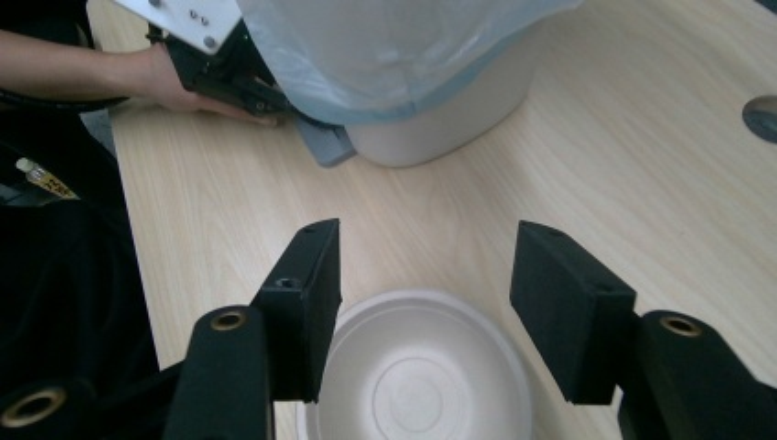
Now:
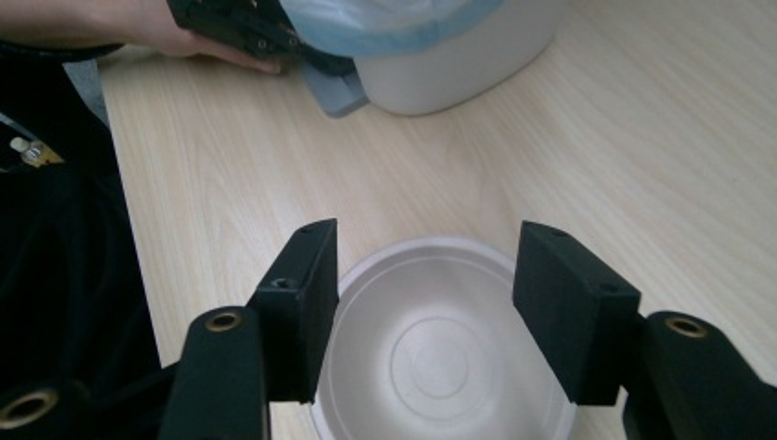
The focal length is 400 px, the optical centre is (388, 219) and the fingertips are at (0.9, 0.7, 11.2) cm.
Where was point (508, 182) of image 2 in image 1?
[481, 231]
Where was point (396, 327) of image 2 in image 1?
[378, 366]
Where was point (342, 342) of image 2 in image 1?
[330, 381]
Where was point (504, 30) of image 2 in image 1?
[478, 97]
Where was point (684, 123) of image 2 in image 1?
[640, 179]
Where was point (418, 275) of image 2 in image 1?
[399, 321]
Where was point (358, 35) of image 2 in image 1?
[345, 111]
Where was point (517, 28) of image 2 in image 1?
[489, 94]
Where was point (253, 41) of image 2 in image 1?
[252, 103]
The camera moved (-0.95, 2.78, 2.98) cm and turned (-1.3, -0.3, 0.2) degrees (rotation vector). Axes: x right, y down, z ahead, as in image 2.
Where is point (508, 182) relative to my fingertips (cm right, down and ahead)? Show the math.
Same point in image 1: (481, 231)
Lens distortion: small
Corrected for the turn = (481, 231) rotated by (1.3, 0.3, -0.2) degrees = (483, 222)
Shift in y = 222 - 182 = 40 px
Pixels from centre = 222 - 219 = 3 px
Depth = (focal length * move down - pixels from centre * move ahead) / shift = (400 * 2.78 - 3 * 2.98) / 40 = (1112 - 8.94) / 40 = 1103.06 / 40 = 27.6 cm
Right of the camera = (x - centre x) * depth / focal length = (508 - 388) * 27.6 / 400 = 8.3 cm
Down from the camera = (y - centre y) * depth / focal length = (182 - 219) * 27.6 / 400 = -2.6 cm
From the fingertips = (right, down, depth) - fingertips = (8.3, -2.6, 27.6) - (0.9, 0.7, 11.2) = (7.4, -3.3, 16.4) cm
Is that point where the fingertips would close? no
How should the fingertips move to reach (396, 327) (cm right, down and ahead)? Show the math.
Same point in image 1: (378, 366)
Lens distortion: small
Corrected for the turn = (378, 366) rotated by (1.3, 0.3, -0.2) degrees = (381, 356)
Shift in y = 356 - 327 = 29 px
Pixels from centre = 356 - 219 = 137 px
Depth = (focal length * move down - pixels from centre * move ahead) / shift = (400 * 2.78 - 137 * 2.98) / 29 = (1112 - 408.26) / 29 = 703.74 / 29 = 24.3 cm
Right of the camera = (x - centre x) * depth / focal length = (396 - 388) * 24.3 / 400 = 0.5 cm
Down from the camera = (y - centre y) * depth / focal length = (327 - 219) * 24.3 / 400 = 6.6 cm
From the fingertips = (right, down, depth) - fingertips = (0.5, 6.6, 24.3) - (0.9, 0.7, 11.2) = (-0.4, 5.9, 13.1) cm
Is that point where the fingertips would close? no
